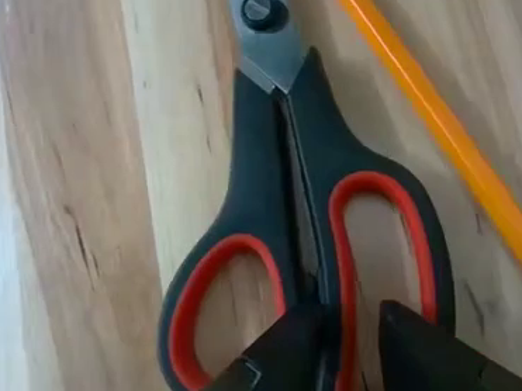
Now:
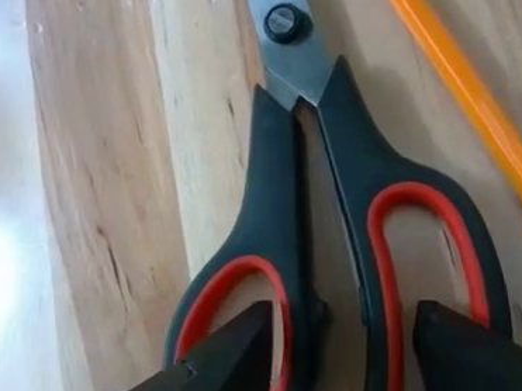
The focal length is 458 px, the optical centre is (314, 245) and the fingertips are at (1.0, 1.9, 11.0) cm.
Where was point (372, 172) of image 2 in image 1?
[336, 160]
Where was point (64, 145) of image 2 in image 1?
[30, 125]
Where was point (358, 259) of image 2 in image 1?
[318, 243]
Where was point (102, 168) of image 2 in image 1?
[70, 149]
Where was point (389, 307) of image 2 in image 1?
[344, 289]
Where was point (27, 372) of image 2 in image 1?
out of view
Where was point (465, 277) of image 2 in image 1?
[416, 263]
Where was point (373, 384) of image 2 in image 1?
[325, 361]
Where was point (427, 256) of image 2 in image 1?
[382, 241]
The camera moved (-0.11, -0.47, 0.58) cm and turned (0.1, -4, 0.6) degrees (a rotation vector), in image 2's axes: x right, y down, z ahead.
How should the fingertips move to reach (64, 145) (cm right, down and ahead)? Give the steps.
Match in image 1: (30, 125)
Lens distortion: small
Without the rotation = (30, 125) rotated by (-0.1, 4, -0.6) degrees = (71, 133)
Disparity in y = 133 - 145 = -12 px
Pixels from centre = 133 - 245 = -112 px
Depth = (focal length · move down - pixels from centre · move ahead) / disparity = (458 · (-0.47) - (-112) · 0.58) / (-12) = (-215.26 - (-64.96)) / (-12) = -150.3 / (-12) = 12.5 cm
Right of the camera = (x - centre x) · depth / focal length = (64 - 314) · 12.5 / 458 = -6.8 cm
Down from the camera = (y - centre y) · depth / focal length = (145 - 245) · 12.5 / 458 = -2.7 cm
From the fingertips = (right, down, depth) - fingertips = (-6.8, -2.7, 12.5) - (1.0, 1.9, 11.0) = (-7.8, -4.6, 1.5) cm
Between the fingers? no
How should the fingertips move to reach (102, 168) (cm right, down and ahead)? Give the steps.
Match in image 1: (70, 149)
Lens distortion: small, but there's too little parallax to triangulate reliably
Depth by eye ≈ 12.7 cm
Right of the camera = (x - centre x) · depth / focal length = (102 - 314) · 12.7 / 458 = -5.9 cm
Down from the camera = (y - centre y) · depth / focal length = (168 - 245) · 12.7 / 458 = -2.1 cm
From the fingertips = (right, down, depth) - fingertips = (-5.9, -2.1, 12.7) - (1.0, 1.9, 11.0) = (-6.9, -4.0, 1.7) cm
Between the fingers? no
